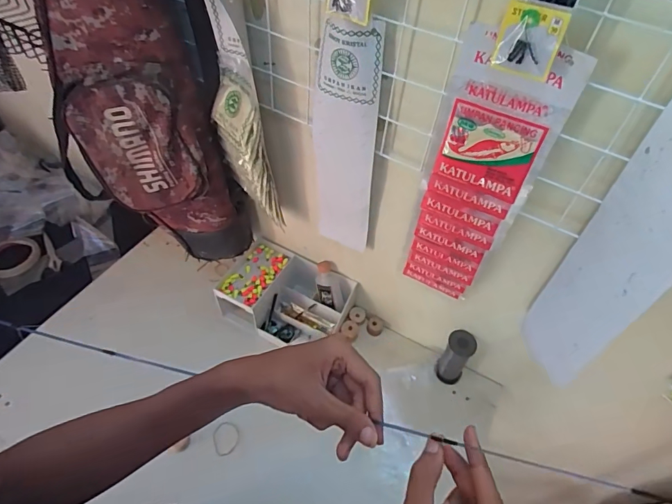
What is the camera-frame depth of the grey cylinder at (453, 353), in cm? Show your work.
Opposite edges: (468, 331), (443, 383)
Physical span across the view ≈ 10.5 cm
Span in the image = √((468 − 443)² + (383 − 331)²) = 58 px
Focal length ≈ 420 px
Distance from the camera = focal length × physical span / span in the image = 420 × 10.5 / 58 = 76.0 cm
